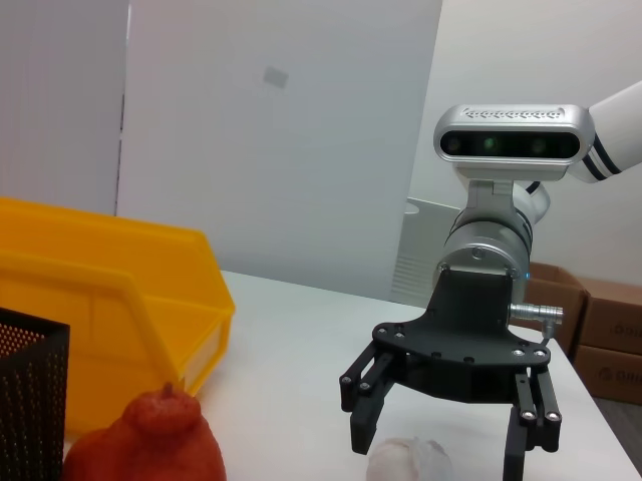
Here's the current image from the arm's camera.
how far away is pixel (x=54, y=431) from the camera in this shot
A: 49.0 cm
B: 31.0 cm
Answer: B
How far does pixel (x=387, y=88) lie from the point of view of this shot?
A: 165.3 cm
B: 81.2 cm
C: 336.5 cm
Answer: B
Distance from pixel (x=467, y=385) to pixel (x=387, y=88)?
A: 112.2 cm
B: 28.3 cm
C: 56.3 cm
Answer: C
